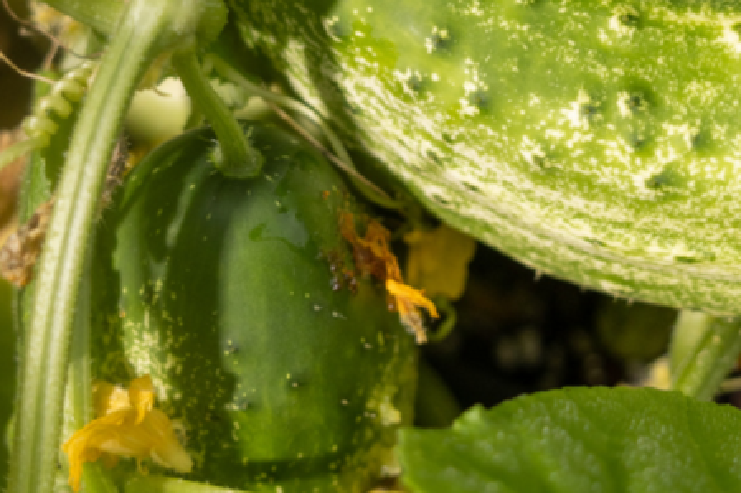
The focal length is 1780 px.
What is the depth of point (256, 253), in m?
0.226
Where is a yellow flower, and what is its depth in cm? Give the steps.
Pixel: (126, 431)
Edges: (65, 442), (174, 424)
Size in the image = √((174 - 65)² + (442 - 424)²) = 110 px
Actual size ≈ 1.4 cm
Distance = focal length × actual size / size in the image = 1780 × 1.4 / 110 = 22.7 cm
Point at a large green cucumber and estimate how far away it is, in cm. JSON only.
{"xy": [682, 63], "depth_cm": 22.0}
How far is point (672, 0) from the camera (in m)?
0.225
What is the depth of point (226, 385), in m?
0.226
